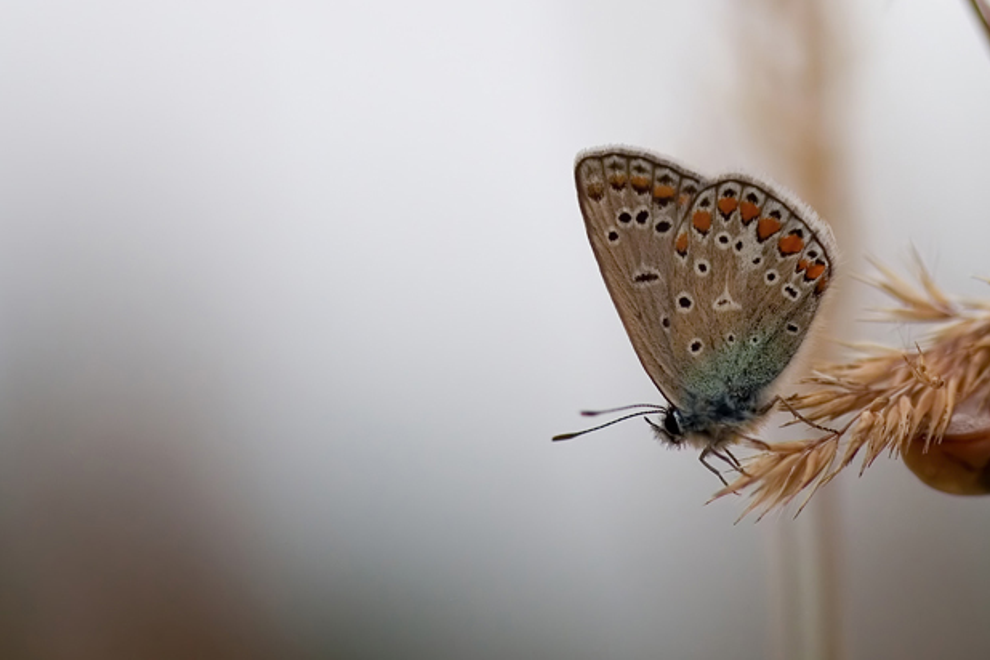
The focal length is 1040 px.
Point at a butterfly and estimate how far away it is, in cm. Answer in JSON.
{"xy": [702, 287], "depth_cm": 6.2}
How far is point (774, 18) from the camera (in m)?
0.082
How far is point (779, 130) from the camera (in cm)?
7.9
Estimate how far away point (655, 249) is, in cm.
6.3
